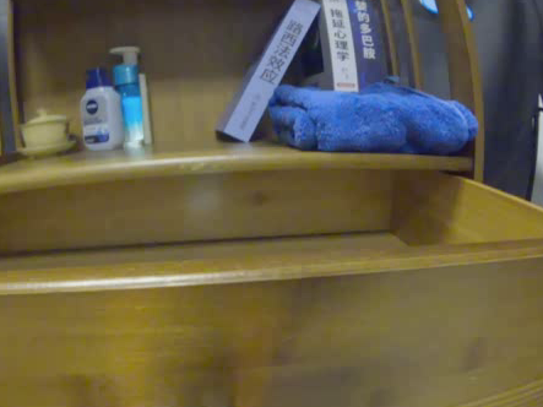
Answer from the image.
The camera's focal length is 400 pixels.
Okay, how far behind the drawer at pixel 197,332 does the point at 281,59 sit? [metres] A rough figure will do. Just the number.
0.37
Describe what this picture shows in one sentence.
An open, wooden drawer sits below a shelf holding a lidded cup, two bottles, some books and a fluffy blue towel.
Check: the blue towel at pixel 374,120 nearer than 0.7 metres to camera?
Yes
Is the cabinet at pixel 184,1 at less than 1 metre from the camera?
Yes
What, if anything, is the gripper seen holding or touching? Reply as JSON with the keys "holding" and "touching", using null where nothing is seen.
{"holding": null, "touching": null}
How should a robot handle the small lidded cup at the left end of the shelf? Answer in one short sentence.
Grip it gently and keep it upright so the lid doesn't fall off.
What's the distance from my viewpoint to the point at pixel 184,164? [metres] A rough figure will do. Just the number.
0.31
